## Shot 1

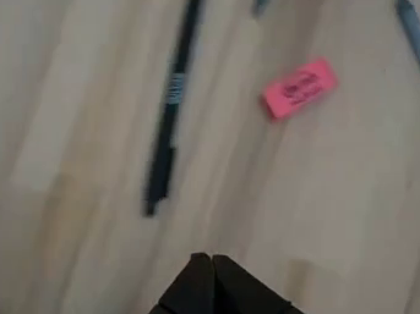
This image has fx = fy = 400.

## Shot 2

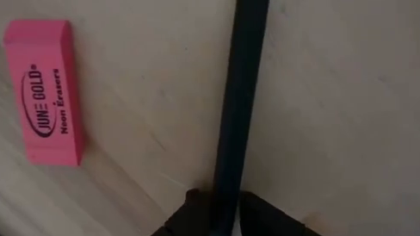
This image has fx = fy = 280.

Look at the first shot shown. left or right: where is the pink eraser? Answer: right
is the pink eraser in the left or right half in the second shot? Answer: left
